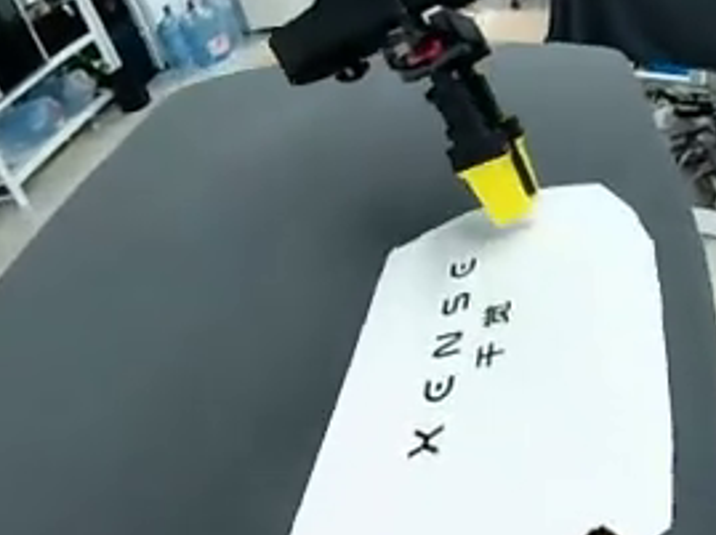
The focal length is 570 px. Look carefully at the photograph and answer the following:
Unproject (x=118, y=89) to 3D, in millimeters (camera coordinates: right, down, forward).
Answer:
(-1538, -1254, 3382)

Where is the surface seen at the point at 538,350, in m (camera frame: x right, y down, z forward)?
(0.075, 0.032, 0.224)

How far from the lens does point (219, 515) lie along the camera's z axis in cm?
28.0

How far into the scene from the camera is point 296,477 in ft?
0.948

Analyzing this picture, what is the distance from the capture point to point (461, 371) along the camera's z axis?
0.240 meters

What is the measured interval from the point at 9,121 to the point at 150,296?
3177 mm

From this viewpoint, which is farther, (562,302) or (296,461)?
(296,461)

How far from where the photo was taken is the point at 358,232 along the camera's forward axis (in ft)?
1.448

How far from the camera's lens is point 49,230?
613mm

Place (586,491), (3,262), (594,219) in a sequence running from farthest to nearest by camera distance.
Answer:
(3,262)
(594,219)
(586,491)

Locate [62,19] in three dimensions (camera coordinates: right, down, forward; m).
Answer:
(-1.880, -1.758, 3.124)

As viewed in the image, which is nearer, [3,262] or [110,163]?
[110,163]

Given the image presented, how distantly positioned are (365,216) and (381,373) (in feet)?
0.672

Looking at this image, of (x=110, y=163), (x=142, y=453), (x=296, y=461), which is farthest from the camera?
(x=110, y=163)

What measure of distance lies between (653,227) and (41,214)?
9.536ft

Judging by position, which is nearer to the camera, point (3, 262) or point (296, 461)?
point (296, 461)

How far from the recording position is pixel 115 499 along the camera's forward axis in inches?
11.86

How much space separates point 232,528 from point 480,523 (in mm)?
155

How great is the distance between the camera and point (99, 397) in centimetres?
37.2

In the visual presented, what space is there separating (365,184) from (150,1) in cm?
406.6

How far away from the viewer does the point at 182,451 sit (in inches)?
12.53

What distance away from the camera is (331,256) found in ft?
1.396

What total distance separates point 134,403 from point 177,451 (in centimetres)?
6.2
